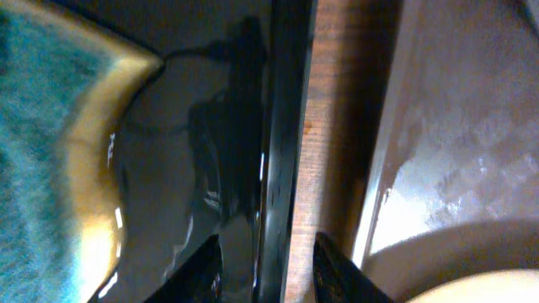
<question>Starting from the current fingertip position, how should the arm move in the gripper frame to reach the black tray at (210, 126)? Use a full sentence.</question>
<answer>Relative to the jaws and in their own frame, the black tray at (210, 126) is 21 mm to the left, 36 mm up and 25 mm forward.</answer>
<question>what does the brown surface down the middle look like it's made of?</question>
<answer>wood</answer>
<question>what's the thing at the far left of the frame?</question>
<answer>It's a blurry teal item with a yellowish edge, maybe a sponge or folded cloth.</answer>
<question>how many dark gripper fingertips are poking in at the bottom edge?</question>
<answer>two</answer>
